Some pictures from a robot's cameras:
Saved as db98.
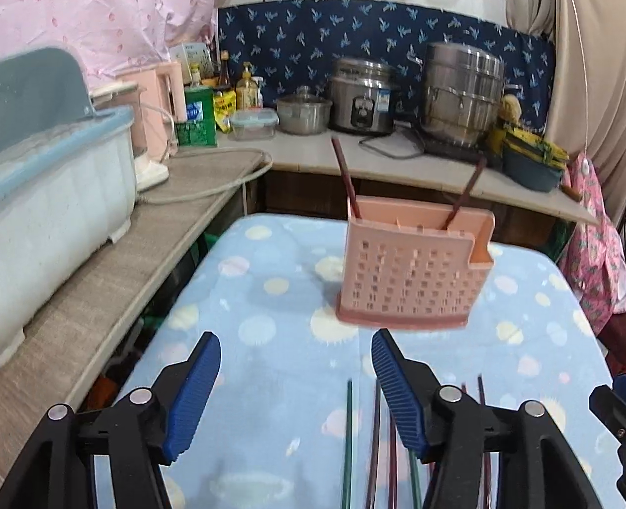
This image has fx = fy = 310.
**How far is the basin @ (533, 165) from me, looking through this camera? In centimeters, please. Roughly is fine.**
70 centimetres

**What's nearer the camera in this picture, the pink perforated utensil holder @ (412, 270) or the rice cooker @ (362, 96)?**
The pink perforated utensil holder

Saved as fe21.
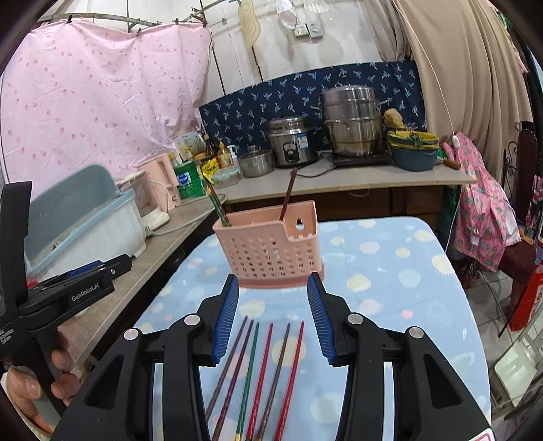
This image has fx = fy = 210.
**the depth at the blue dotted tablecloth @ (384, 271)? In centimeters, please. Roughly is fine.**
36 centimetres

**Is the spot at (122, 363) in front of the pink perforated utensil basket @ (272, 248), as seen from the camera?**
Yes

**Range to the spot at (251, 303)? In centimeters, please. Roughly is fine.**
39 centimetres

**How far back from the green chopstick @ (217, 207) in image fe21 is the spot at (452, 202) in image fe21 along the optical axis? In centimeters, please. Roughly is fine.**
28 centimetres

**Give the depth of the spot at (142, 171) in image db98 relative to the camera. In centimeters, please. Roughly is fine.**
54 centimetres

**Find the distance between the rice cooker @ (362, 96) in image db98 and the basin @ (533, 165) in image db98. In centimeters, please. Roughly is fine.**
57 centimetres

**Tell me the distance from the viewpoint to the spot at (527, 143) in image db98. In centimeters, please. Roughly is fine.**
69 centimetres

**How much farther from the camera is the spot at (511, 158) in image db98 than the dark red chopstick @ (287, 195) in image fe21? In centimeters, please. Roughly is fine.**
40 centimetres

